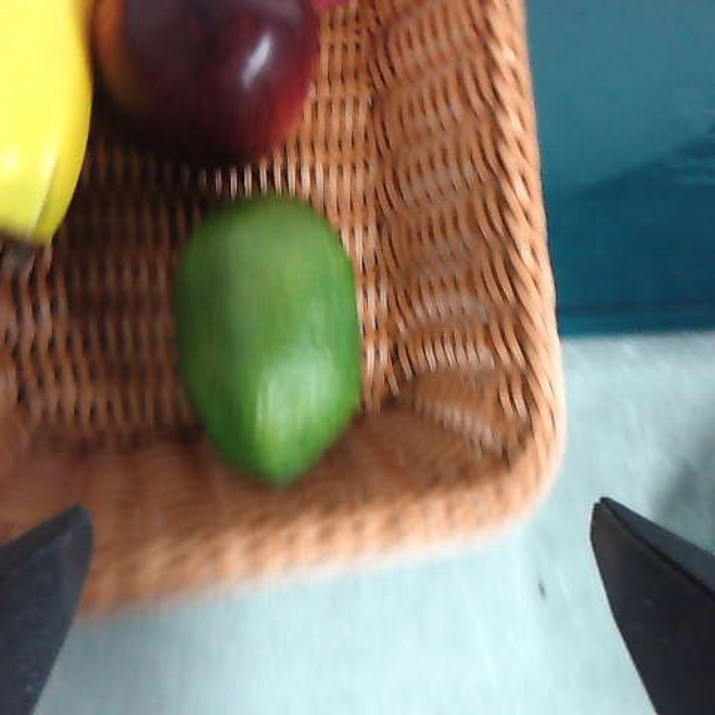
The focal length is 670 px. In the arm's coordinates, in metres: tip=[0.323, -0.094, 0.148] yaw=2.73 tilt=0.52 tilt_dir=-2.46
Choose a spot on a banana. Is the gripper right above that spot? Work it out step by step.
Banana: pixel (21, 66)
Where the gripper would land: (280, 484)
Error right in the picture ≈ -0.073 m
Error up in the picture ≈ 0.115 m
Picture right, in the arm's axes = (cos(yaw), sin(yaw)) = (cos(2.73), sin(2.73)) = (-0.916, 0.400)
Picture up, in the arm's axes = (-sin(yaw), cos(yaw)) = (-0.400, -0.916)
Move = error right * picture right + error up * picture up = -0.073 * (-0.916, 0.400) + 0.115 * (-0.400, -0.916) = (0.021, -0.135) m
New position = tip + move = (0.323, -0.094) + (0.021, -0.135) = (0.344, -0.229) m
Distance to move = sqrt(0.021^2 + (-0.135)^2) = 0.137 m
Lined up (within 0.02 m)? 0.137 >= 0.02, so no
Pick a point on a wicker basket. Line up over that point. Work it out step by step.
Wicker basket: pixel (21, 398)
Where the gripper would land: (280, 484)
Error right in the picture ≈ -0.078 m
Error up in the picture ≈ 0.026 m
Picture right, in the arm's axes = (cos(yaw), sin(yaw)) = (cos(2.73), sin(2.73)) = (-0.916, 0.400)
Picture up, in the arm's axes = (-sin(yaw), cos(yaw)) = (-0.400, -0.916)
Move = error right * picture right + error up * picture up = -0.078 * (-0.916, 0.400) + 0.026 * (-0.400, -0.916) = (0.061, -0.055) m
New position = tip + move = (0.323, -0.094) + (0.061, -0.055) = (0.384, -0.149) m
Distance to move = sqrt(0.061^2 + (-0.055)^2) = 0.082 m
Already lined up (within 0.02 m)? 0.082 >= 0.02, so no
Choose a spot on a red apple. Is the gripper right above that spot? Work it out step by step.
Red apple: pixel (212, 75)
Where the gripper would land: (280, 484)
Error right in the picture ≈ -0.022 m
Error up in the picture ≈ 0.111 m
Picture right, in the arm's axes = (cos(yaw), sin(yaw)) = (cos(2.73), sin(2.73)) = (-0.916, 0.400)
Picture up, in the arm's axes = (-sin(yaw), cos(yaw)) = (-0.400, -0.916)
Move = error right * picture right + error up * picture up = -0.022 * (-0.916, 0.400) + 0.111 * (-0.400, -0.916) = (-0.024, -0.110) m
New position = tip + move = (0.323, -0.094) + (-0.024, -0.110) = (0.299, -0.204) m
Distance to move = sqrt((-0.024)^2 + (-0.110)^2) = 0.113 m
Lined up (within 0.02 m)? 0.113 >= 0.02, so no
